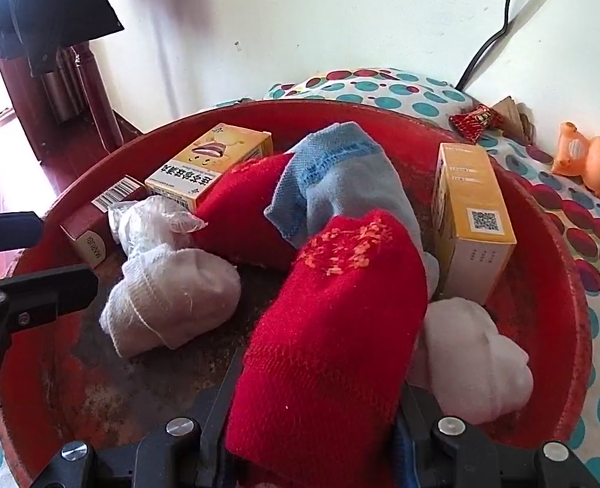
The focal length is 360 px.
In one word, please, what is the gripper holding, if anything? Sock
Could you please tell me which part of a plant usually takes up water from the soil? The roots
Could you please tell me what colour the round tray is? Red
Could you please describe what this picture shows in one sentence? A black gripper is at work over a worn, round red tray that holds rolled-up socks and a few small boxes, set on a spotted cloth.
Say which is nearer to the lens: the orange toy at x=590, y=160 or the round red tray at x=560, y=313. the round red tray
